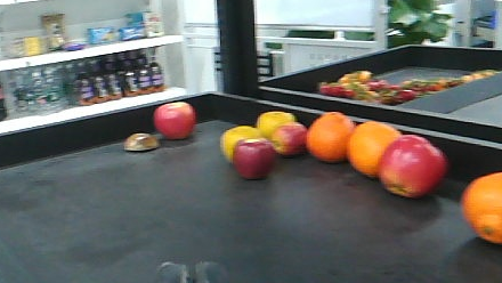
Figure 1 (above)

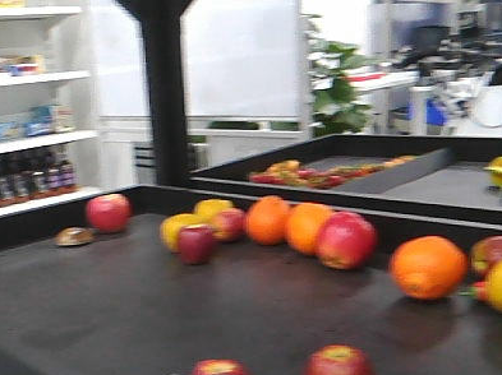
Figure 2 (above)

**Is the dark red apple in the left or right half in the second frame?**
left

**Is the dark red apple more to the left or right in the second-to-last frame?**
left

